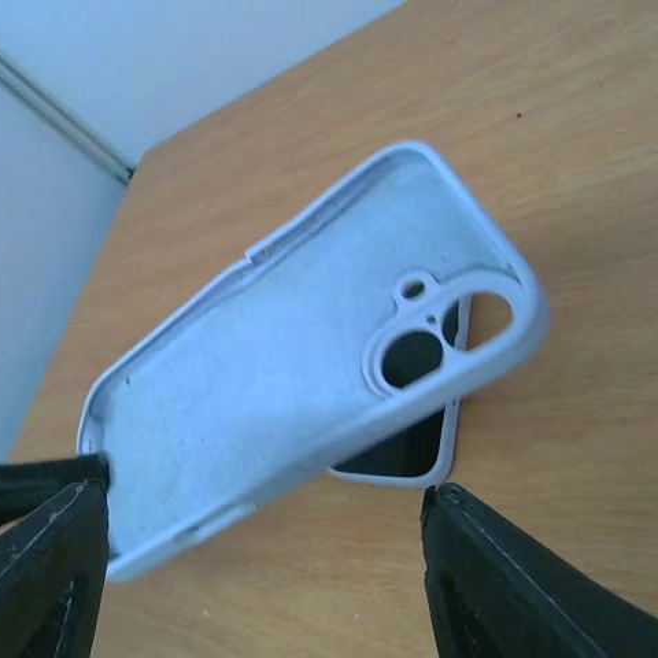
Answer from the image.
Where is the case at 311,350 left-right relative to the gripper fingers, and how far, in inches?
Right: 0.5 inches
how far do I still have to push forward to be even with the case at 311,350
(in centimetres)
6.1 centimetres
